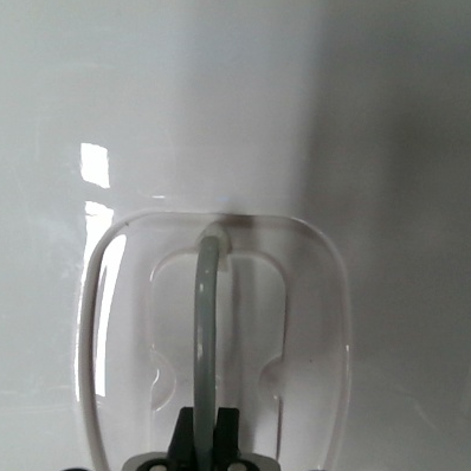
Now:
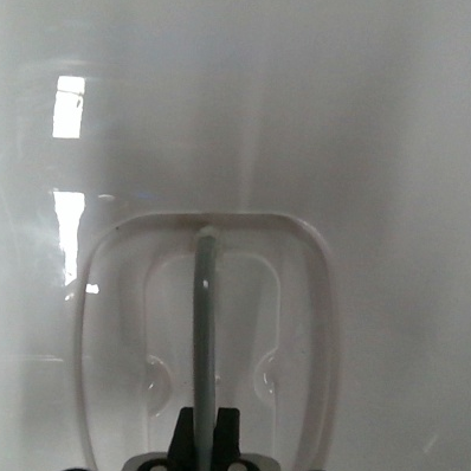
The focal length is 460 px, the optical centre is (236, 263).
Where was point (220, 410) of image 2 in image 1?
on the gripper
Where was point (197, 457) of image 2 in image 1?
on the gripper
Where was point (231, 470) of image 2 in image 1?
on the gripper
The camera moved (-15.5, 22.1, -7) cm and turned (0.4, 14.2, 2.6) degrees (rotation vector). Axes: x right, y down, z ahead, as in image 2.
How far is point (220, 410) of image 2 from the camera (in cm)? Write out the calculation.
Same point in image 1: it moves with the camera, so can't triangulate
Estimated depth ≈ 15.8 cm
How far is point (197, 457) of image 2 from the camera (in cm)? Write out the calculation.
Same point in image 1: it moves with the camera, so can't triangulate
Estimated depth ≈ 13.7 cm
